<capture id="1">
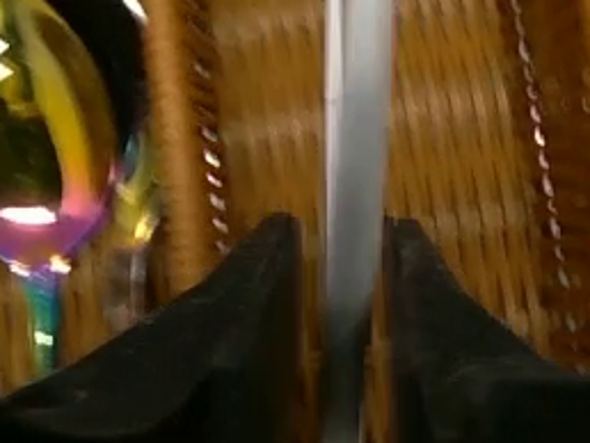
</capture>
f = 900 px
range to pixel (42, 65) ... 0.199 meters.
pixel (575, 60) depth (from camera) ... 0.181 meters.
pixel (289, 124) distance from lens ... 0.224 meters.
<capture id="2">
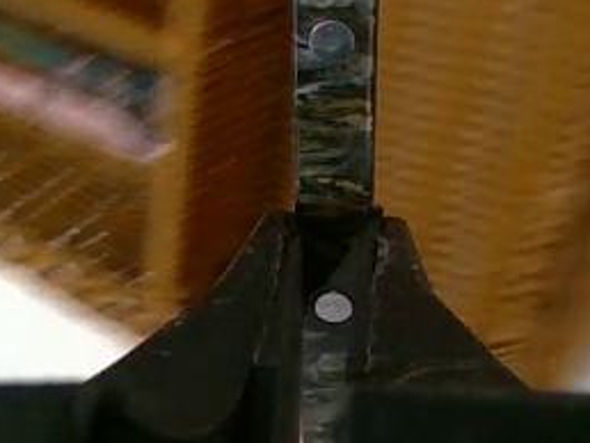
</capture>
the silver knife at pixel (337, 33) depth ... 0.115 meters.
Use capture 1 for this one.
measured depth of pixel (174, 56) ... 0.173 meters.
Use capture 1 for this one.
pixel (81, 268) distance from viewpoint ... 0.224 meters.
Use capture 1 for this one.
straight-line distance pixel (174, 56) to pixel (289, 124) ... 0.055 meters.
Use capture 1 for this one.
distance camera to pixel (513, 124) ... 0.222 meters.
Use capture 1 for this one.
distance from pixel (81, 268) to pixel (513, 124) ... 0.112 meters.
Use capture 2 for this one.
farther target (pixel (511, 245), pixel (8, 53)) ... Pixel (8, 53).
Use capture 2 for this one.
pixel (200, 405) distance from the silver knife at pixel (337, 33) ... 0.057 meters.
